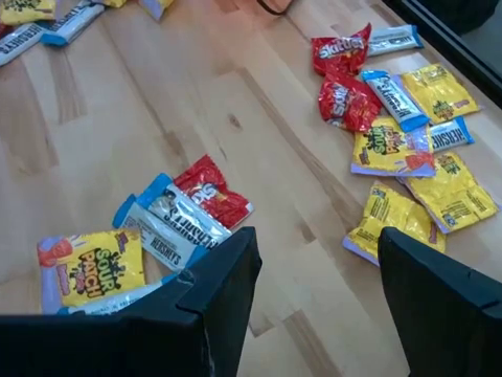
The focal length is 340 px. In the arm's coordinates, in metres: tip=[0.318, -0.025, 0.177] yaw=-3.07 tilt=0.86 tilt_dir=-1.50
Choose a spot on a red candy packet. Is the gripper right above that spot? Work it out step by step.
Red candy packet: pixel (339, 52)
Spot straight below the gripper: (304, 321)
Error right in the picture ≈ 0.043 m
Error up in the picture ≈ 0.295 m
Picture right, in the arm's axes = (cos(yaw), sin(yaw)) = (cos(-3.07), sin(-3.07)) = (-0.997, -0.072)
Picture up, in the arm's axes = (-sin(yaw), cos(yaw)) = (0.072, -0.997)
Move = error right · picture right + error up · picture up = 0.043 · (-0.997, -0.072) + 0.295 · (0.072, -0.997) = (-0.022, -0.297) m
Goal = tip + move = (0.318, -0.025) + (-0.022, -0.297) = (0.296, -0.322) m
Distance to move = √((-0.022)² + (-0.297)²) = 0.298 m
Lined up (within 0.02 m)? 0.298 ≥ 0.02, so no
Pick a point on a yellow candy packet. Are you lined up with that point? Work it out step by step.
Yellow candy packet: pixel (90, 263)
Spot straight below the gripper: (304, 321)
Error right in the picture ≈ -0.177 m
Error up in the picture ≈ 0.041 m
Picture right, in the arm's axes = (cos(yaw), sin(yaw)) = (cos(-3.07), sin(-3.07)) = (-0.997, -0.072)
Picture up, in the arm's axes = (-sin(yaw), cos(yaw)) = (0.072, -0.997)
Move = error right · picture right + error up · picture up = -0.177 · (-0.997, -0.072) + 0.041 · (0.072, -0.997) = (0.179, -0.028) m
Goal = tip + move = (0.318, -0.025) + (0.179, -0.028) = (0.497, -0.053) m
Distance to move = √(0.179² + (-0.028)²) = 0.181 m
Lined up (within 0.02 m)? 0.181 ≥ 0.02, so no
